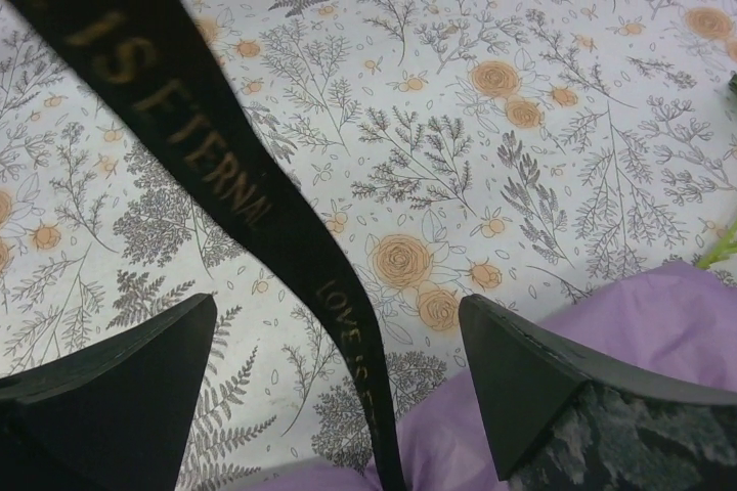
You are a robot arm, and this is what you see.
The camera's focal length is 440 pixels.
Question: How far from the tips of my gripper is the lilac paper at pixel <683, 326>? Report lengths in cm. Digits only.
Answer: 17.6

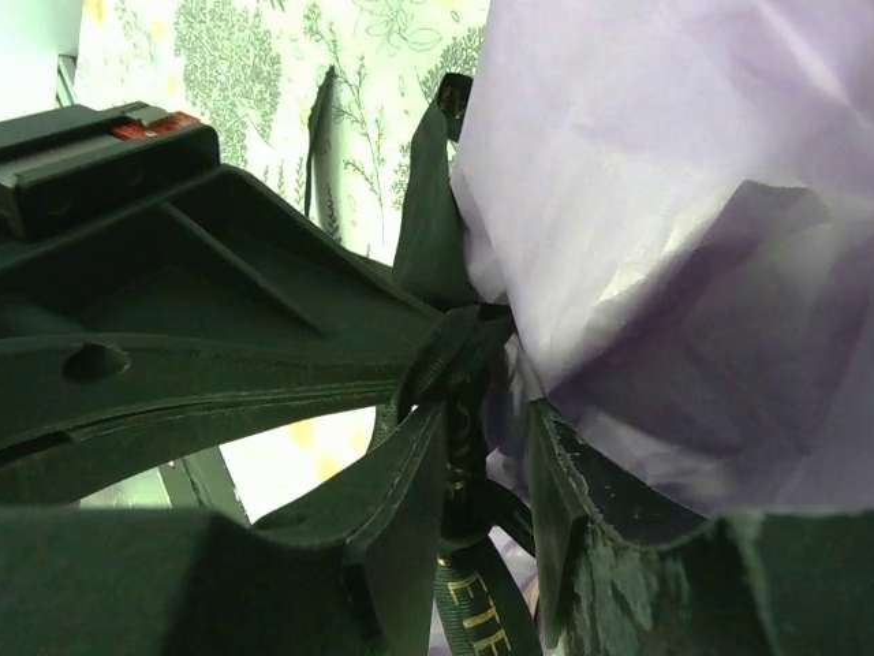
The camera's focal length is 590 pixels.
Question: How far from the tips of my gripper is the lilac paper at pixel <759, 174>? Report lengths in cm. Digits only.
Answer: 8.5

